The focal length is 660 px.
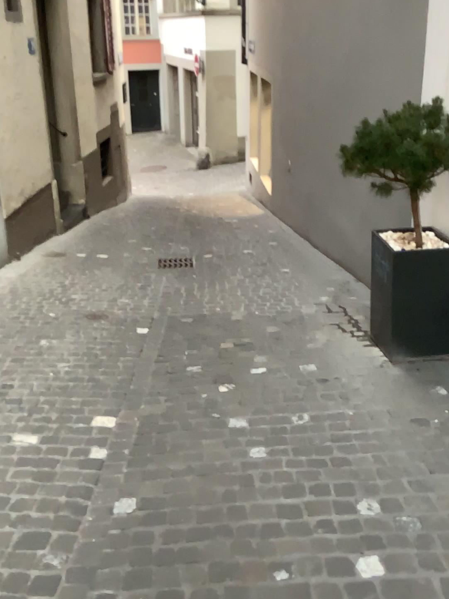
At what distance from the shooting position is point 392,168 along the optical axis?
370cm

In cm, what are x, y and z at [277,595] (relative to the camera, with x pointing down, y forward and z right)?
(93, 212, 17)

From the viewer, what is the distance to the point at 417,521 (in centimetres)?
244

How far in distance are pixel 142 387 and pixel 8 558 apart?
59.0 inches

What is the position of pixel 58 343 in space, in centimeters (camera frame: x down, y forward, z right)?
(29, 442, -109)

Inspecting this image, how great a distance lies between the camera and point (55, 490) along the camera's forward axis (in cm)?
275

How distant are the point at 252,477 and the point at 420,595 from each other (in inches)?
34.8

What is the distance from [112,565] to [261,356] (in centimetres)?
204

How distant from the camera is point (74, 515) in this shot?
259 cm

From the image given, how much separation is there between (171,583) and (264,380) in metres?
1.70

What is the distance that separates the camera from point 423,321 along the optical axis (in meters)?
3.92

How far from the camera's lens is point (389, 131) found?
3730 mm

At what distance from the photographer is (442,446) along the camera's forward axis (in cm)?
294

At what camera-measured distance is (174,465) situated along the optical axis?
2.93m

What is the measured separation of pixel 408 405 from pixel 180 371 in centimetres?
135

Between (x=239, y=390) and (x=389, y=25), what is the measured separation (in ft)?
9.71

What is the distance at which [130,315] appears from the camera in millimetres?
5020

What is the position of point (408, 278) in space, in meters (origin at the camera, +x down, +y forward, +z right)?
(-0.12, 3.81, 1.07)
